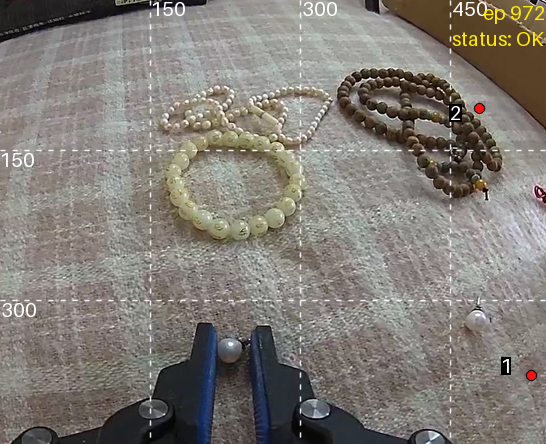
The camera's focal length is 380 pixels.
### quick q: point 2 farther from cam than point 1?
Yes

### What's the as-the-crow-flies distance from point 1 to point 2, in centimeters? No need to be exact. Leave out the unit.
18

